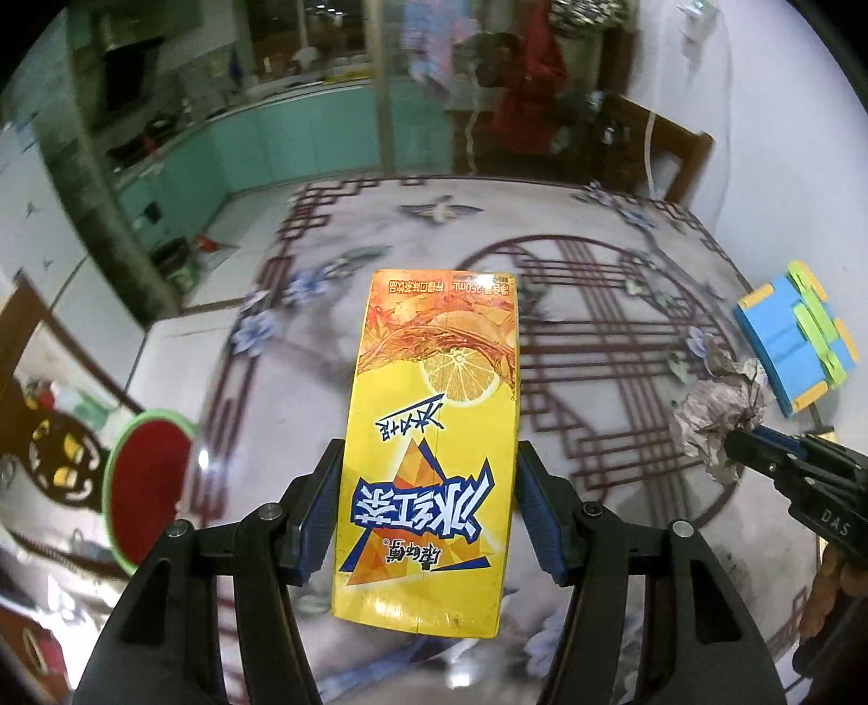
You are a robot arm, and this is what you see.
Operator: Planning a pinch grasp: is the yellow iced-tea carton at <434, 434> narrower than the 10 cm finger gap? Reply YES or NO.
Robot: YES
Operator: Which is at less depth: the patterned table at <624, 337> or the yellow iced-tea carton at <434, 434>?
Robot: the yellow iced-tea carton
